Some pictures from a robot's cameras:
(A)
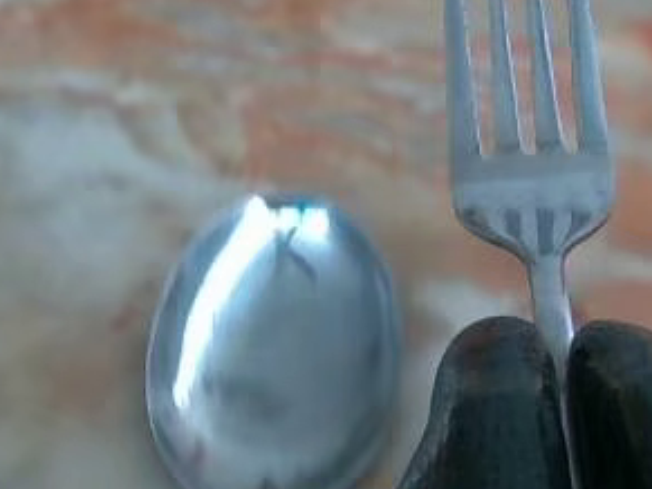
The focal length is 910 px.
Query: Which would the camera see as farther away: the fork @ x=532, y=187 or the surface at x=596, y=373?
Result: fork @ x=532, y=187
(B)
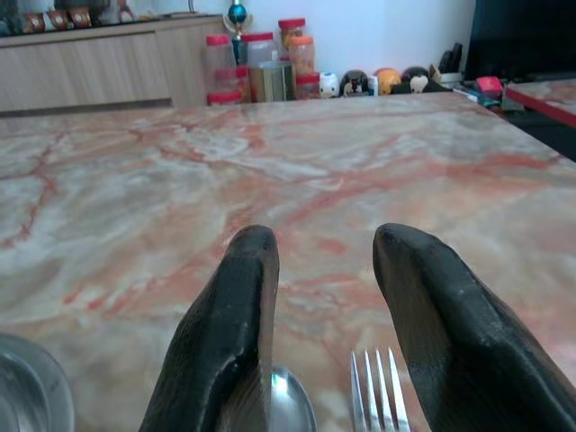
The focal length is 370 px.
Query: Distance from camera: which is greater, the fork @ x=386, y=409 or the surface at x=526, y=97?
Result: surface at x=526, y=97
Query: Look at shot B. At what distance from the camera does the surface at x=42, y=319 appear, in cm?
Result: 24.5
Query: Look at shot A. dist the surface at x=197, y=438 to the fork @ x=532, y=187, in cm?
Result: 6.2
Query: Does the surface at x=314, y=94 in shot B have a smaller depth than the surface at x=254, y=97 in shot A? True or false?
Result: False
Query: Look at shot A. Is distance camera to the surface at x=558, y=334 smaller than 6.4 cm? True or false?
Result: False
